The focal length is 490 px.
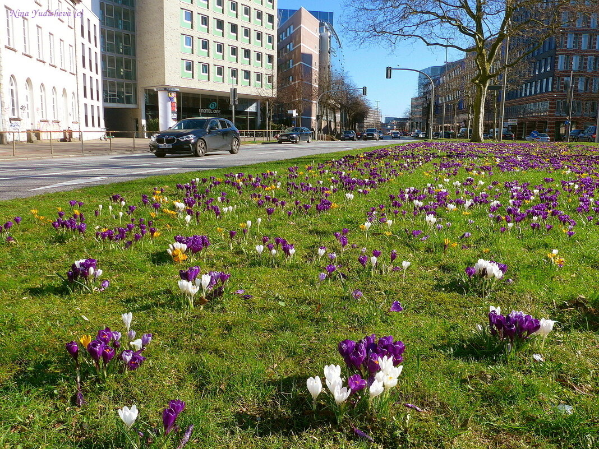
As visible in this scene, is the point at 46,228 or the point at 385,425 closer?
the point at 385,425

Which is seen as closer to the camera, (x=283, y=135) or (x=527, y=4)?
(x=527, y=4)

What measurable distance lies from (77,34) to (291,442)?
50656mm

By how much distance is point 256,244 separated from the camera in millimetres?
4320

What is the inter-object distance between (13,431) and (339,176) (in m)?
7.34

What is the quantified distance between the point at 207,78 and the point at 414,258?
60729 millimetres

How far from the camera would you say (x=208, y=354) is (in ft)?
7.85

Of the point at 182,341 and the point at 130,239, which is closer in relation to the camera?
the point at 182,341

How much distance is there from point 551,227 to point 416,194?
7.80ft

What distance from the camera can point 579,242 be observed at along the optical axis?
4.46 meters

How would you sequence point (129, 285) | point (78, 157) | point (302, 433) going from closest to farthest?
point (302, 433)
point (129, 285)
point (78, 157)

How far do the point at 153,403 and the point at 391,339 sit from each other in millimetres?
1027

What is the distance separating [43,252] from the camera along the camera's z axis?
4098 mm

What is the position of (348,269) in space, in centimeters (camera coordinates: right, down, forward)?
(37, 34, 374)

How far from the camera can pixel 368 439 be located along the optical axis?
71.9 inches

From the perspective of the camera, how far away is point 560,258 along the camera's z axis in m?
3.79

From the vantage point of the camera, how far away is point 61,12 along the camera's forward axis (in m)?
39.0

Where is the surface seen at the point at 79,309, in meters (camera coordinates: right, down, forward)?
(-1.30, 0.51, 2.91)

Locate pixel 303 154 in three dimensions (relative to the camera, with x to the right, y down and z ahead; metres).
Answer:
(0.18, -2.93, 20.48)

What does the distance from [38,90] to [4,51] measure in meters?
6.31

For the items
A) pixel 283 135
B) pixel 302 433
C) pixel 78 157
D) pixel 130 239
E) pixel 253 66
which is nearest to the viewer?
pixel 302 433

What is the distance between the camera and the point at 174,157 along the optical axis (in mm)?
19719

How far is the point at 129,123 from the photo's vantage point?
2405 inches
